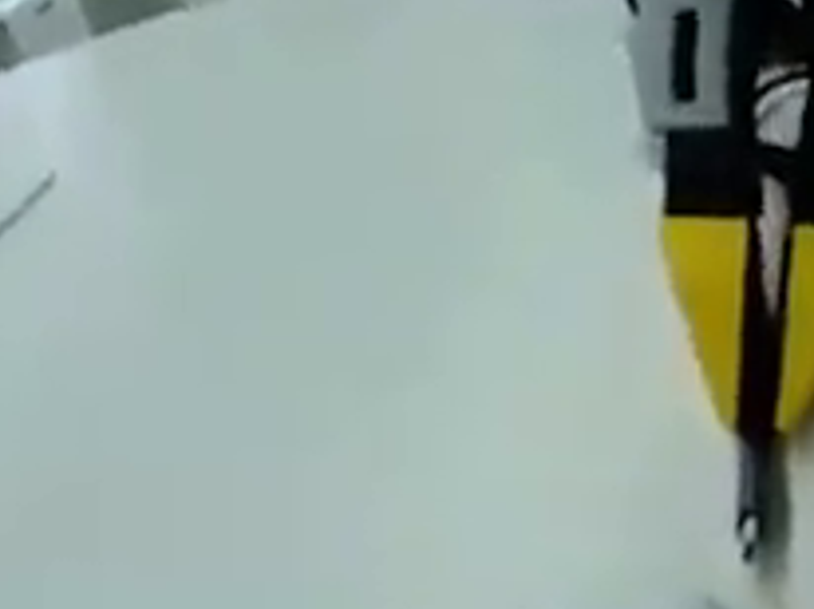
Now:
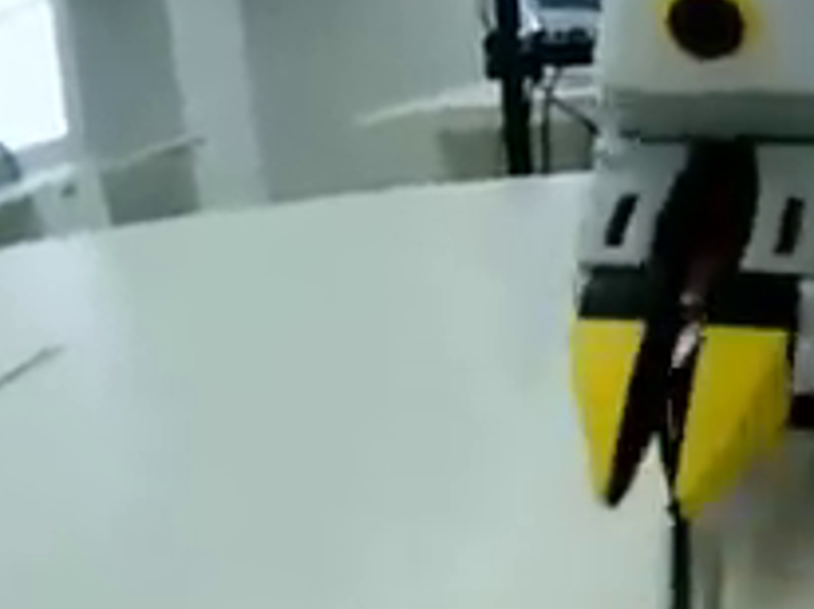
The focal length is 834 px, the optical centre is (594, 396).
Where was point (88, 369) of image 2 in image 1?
[87, 204]
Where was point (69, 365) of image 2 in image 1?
[66, 203]
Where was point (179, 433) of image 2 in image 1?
[196, 267]
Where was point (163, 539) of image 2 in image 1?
[198, 403]
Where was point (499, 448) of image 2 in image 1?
[561, 254]
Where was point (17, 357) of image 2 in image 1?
[10, 204]
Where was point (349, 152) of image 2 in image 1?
out of view
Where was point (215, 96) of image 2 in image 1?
out of view
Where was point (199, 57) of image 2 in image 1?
out of view
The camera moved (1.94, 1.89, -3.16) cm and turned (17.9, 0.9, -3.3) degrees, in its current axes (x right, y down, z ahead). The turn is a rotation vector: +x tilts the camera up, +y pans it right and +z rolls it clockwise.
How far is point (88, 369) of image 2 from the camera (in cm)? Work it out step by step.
Match in image 1: (87, 204)
Lens distortion: too large to triangulate
Estimated depth ≈ 44.3 cm
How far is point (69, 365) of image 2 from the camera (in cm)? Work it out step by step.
Match in image 1: (66, 203)
Lens distortion: too large to triangulate
Estimated depth ≈ 46.0 cm
